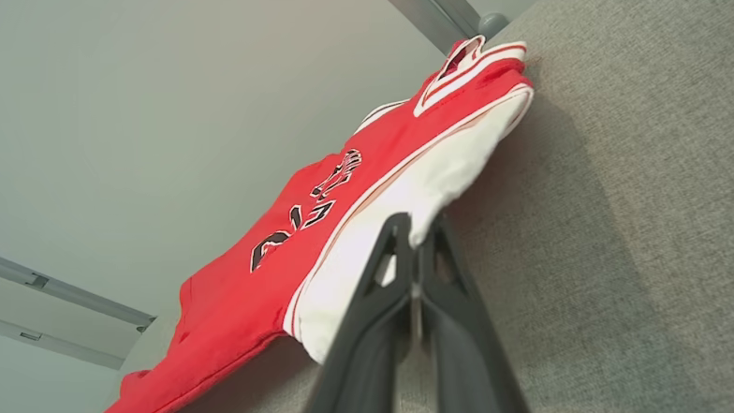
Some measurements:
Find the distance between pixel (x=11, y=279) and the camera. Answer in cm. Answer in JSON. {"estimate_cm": 94.8}
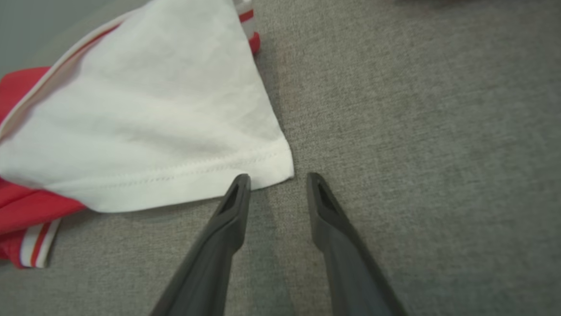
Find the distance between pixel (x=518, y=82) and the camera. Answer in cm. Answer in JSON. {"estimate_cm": 8.6}
